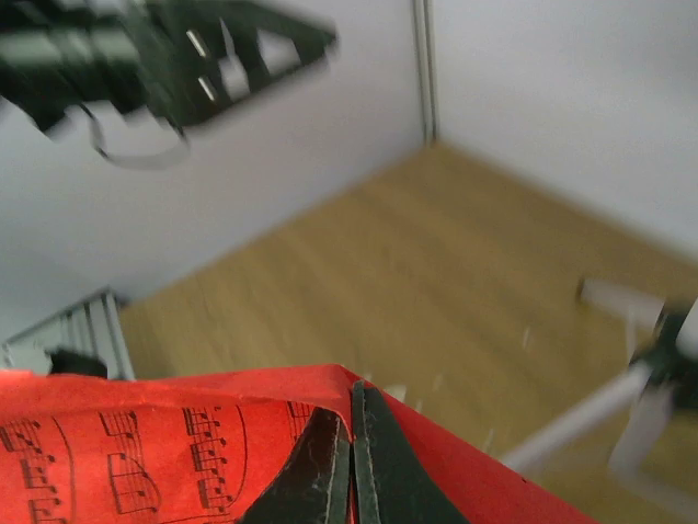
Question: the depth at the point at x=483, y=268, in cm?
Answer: 63 cm

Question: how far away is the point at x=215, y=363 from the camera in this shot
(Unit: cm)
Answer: 60 cm

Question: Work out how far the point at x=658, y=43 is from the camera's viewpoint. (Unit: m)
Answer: 0.51 m

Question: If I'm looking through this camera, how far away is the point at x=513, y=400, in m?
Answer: 0.48 m

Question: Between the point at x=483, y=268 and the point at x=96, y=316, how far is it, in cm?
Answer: 64 cm

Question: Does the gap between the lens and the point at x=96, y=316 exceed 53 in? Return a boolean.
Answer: False

